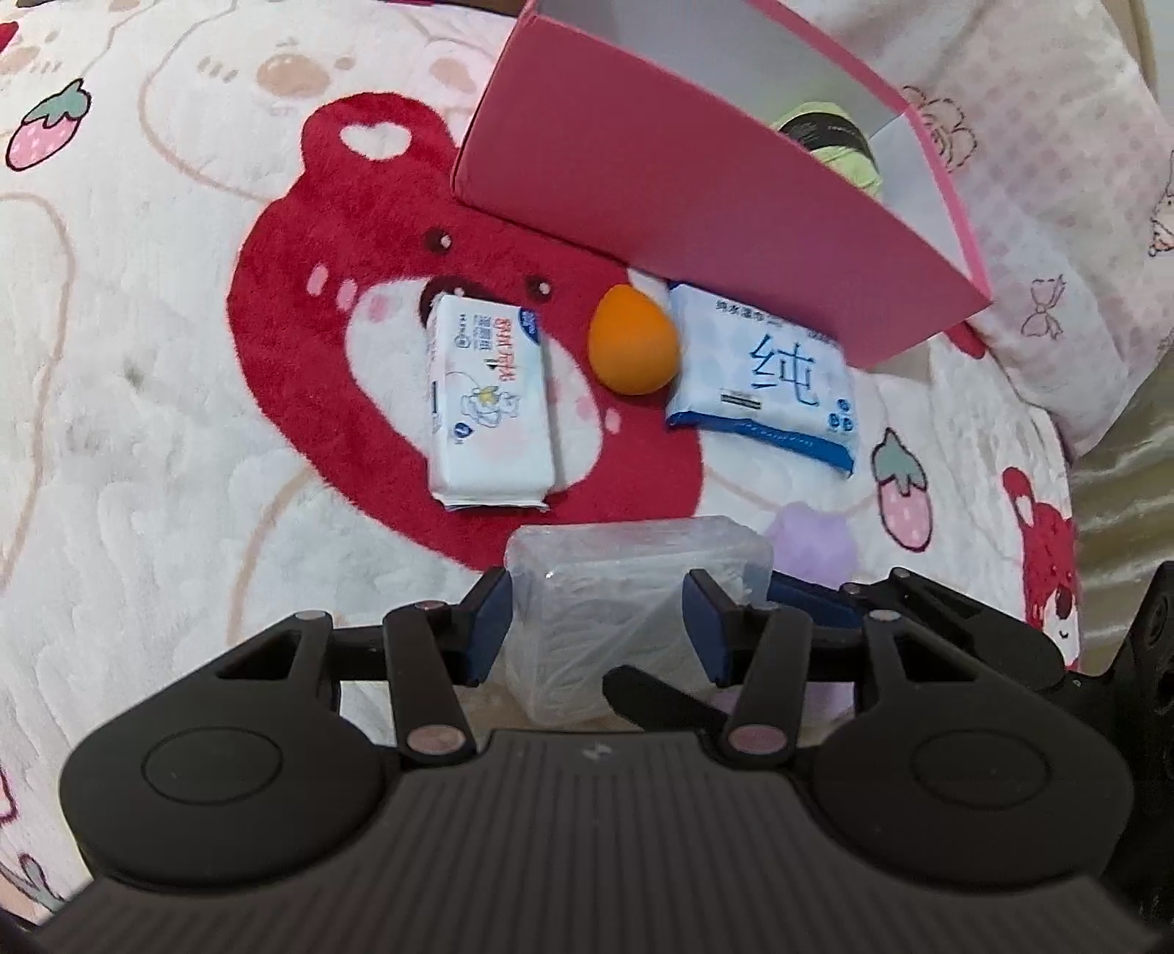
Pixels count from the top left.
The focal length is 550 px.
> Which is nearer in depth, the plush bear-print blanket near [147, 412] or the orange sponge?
The plush bear-print blanket.
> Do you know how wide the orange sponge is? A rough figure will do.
4 centimeters.
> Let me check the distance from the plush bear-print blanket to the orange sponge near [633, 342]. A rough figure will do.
20 centimeters.
